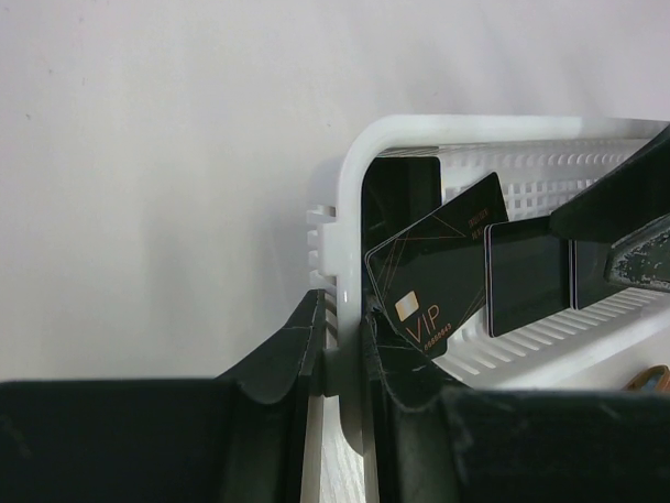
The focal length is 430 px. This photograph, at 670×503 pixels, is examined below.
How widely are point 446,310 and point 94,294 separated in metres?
0.147

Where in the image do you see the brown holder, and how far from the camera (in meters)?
(659,380), 0.255 meters

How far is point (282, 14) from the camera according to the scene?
27.4 centimetres

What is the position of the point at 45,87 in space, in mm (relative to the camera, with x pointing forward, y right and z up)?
(202, -137, 78)

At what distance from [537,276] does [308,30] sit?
0.206 m

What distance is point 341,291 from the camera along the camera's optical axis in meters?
0.120

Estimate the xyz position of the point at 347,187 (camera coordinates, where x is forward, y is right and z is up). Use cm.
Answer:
(11.6, 0.3, 1.7)

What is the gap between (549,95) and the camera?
34.9 centimetres

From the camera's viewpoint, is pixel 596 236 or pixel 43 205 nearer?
pixel 43 205

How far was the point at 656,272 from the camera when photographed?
149 millimetres

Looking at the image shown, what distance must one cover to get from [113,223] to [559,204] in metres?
0.216

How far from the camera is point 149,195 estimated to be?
0.201m

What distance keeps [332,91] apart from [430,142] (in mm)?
152

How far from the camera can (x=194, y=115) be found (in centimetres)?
22.5

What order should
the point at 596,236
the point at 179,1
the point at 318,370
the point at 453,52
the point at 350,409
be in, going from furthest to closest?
the point at 453,52 > the point at 179,1 > the point at 596,236 > the point at 350,409 > the point at 318,370

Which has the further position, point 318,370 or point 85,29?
point 85,29

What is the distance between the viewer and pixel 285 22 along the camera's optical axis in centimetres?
27.3

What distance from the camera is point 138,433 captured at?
31 millimetres
